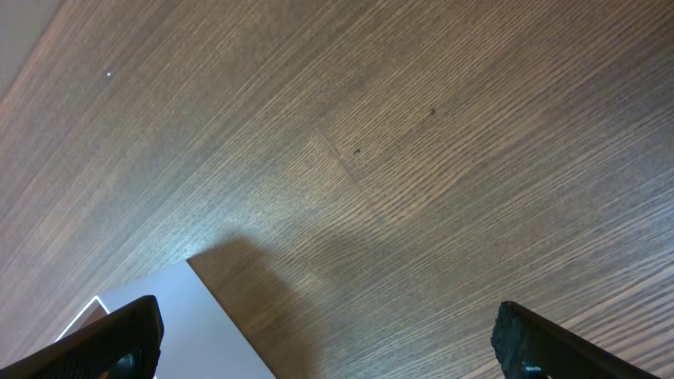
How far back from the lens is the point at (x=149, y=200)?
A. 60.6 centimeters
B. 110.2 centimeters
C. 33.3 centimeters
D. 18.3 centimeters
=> C
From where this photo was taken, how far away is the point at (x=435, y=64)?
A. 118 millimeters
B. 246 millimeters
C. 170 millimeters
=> B
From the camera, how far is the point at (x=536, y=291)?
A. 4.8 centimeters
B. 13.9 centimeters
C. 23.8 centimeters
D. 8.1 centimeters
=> C
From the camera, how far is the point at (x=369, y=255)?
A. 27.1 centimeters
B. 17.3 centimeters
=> A
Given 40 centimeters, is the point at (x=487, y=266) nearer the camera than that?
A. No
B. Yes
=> B
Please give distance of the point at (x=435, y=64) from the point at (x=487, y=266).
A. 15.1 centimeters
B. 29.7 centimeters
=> A
